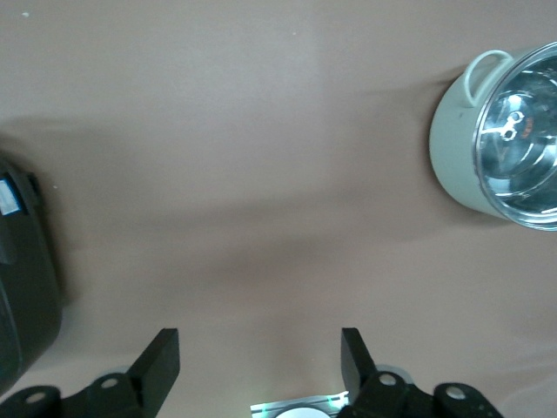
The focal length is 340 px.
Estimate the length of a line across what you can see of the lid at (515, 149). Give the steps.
True size ≈ 20.0 cm
Edges: (515, 65), (515, 221)
Apparent size = 221 - 65 = 156 px
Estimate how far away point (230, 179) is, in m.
0.547
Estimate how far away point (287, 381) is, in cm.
64.7
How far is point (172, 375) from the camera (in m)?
0.154
